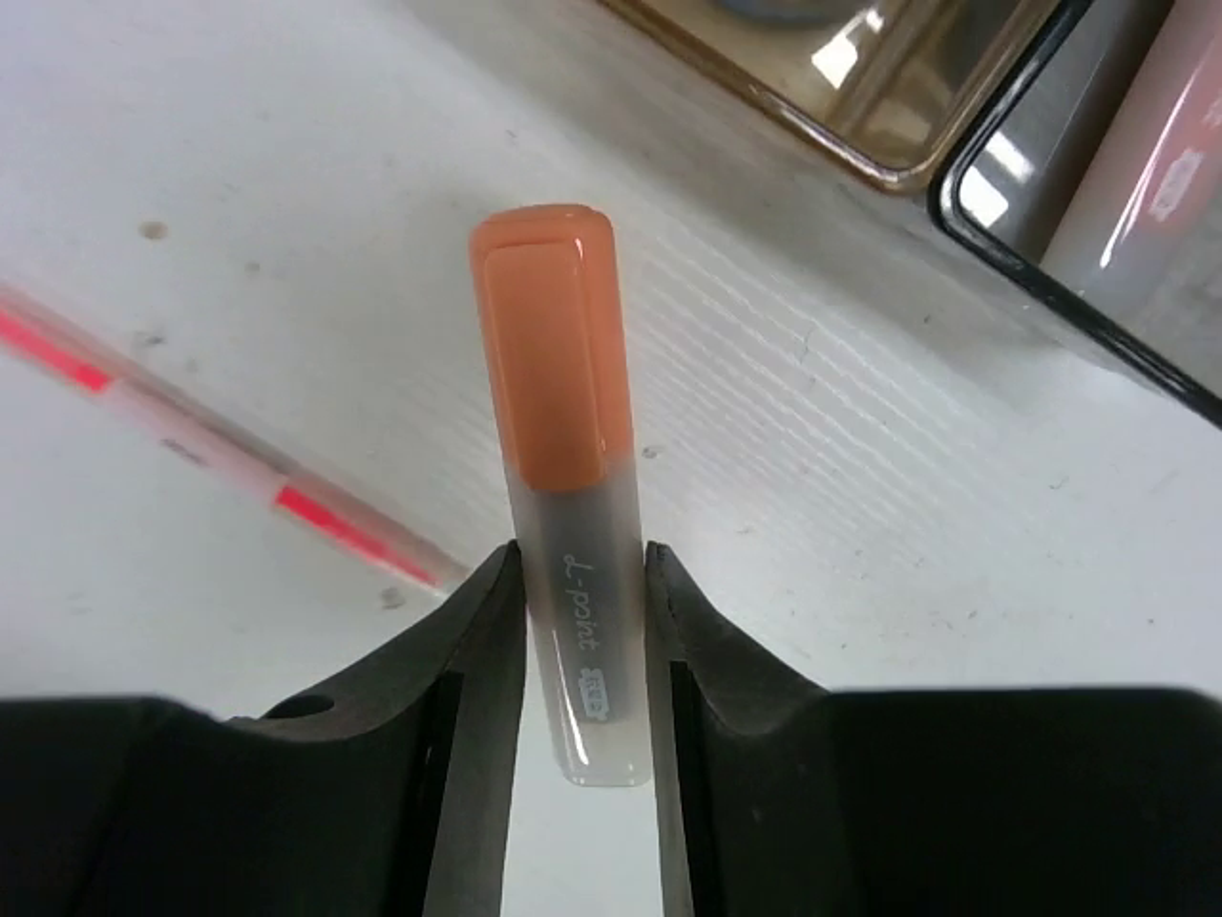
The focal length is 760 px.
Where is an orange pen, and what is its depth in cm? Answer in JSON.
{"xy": [541, 258], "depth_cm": 11.4}
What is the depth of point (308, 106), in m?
0.164
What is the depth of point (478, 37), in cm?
15.7
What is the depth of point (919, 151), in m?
0.157
